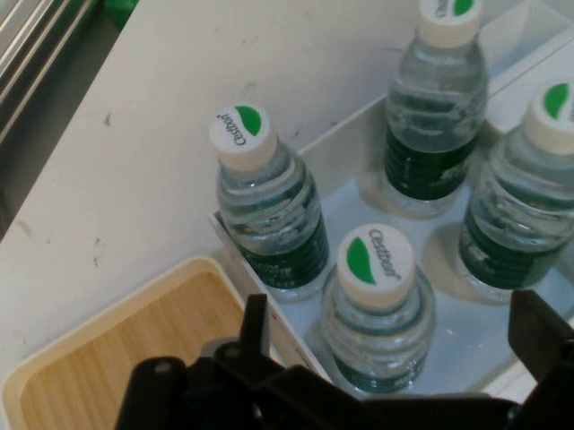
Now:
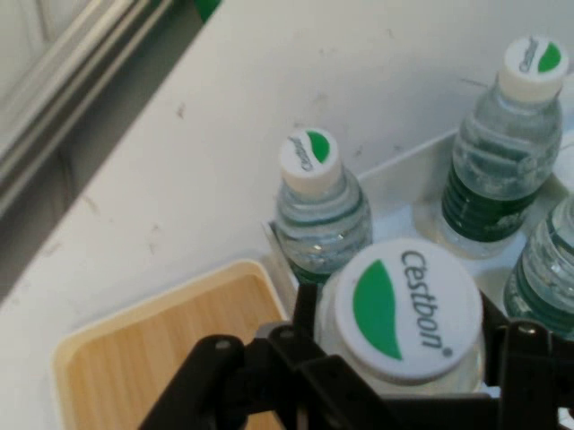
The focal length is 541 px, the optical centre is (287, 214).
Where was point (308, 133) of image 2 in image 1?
[237, 107]
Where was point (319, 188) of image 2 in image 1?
[257, 163]
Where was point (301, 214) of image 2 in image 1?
[244, 198]
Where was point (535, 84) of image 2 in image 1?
[454, 26]
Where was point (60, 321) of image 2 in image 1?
[8, 354]
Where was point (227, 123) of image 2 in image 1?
[157, 123]
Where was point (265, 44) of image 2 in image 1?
[185, 38]
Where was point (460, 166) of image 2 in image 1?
[396, 127]
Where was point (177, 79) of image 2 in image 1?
[97, 85]
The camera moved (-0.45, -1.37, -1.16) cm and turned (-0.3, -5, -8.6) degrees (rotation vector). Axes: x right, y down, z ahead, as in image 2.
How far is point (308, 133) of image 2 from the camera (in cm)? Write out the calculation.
Same point in image 1: (237, 107)
Lens distortion: small
Corrected for the turn = (237, 107) rotated by (0.3, 5, 8.6) degrees = (301, 102)
Shift in y = 102 - 133 = -31 px
Pixels from centre = 102 - 214 = -112 px
Depth = (focal length · move down - pixels from centre · move ahead) / shift = (541 · (-1.37) - (-112) · (-1.16)) / (-31) = (-741.17 - 129.92) / (-31) = -871.09 / (-31) = 28.1 cm
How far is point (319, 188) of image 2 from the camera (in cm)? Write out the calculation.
Same point in image 1: (257, 163)
Lens distortion: small
Corrected for the turn = (257, 163) rotated by (0.3, 5, 8.6) degrees = (312, 160)
Shift in y = 160 - 188 = -28 px
Pixels from centre = 160 - 214 = -54 px
Depth = (focal length · move down - pixels from centre · move ahead) / shift = (541 · (-1.37) - (-54) · (-1.16)) / (-28) = (-741.17 - 62.64) / (-28) = -803.81 / (-28) = 28.7 cm
